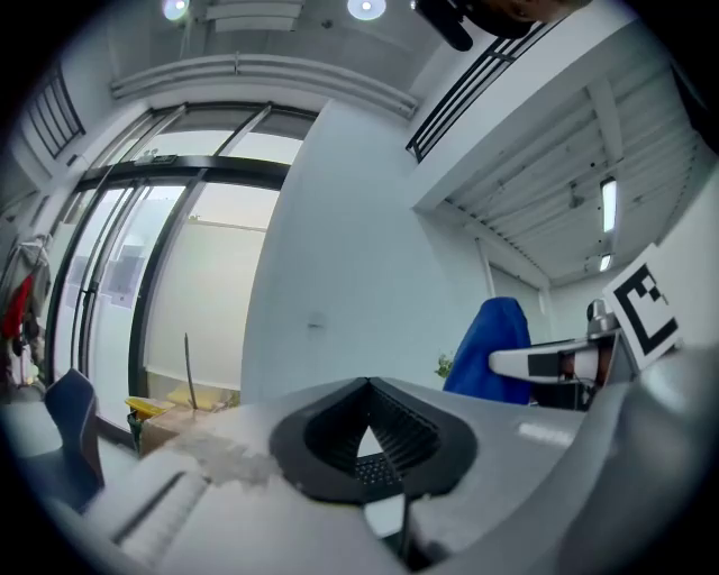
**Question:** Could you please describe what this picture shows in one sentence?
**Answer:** A fisheye view from a robot's gripper shows a bright, high-ceilinged room with pale walls, large glass doors on the left, a blue chair-like object and a black-and-white square marker on the right, and the gripper's dark jaws in the foreground.

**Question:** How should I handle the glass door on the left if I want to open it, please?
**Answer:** Use its handle and move it gently.

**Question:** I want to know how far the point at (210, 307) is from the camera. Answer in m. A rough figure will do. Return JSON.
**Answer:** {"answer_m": 1.0}

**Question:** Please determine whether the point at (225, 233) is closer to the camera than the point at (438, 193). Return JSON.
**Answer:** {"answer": true}

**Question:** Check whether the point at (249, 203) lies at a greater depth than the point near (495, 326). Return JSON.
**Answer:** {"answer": true}

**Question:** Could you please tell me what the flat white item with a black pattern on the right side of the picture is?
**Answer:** A black-and-white square fiducial marker

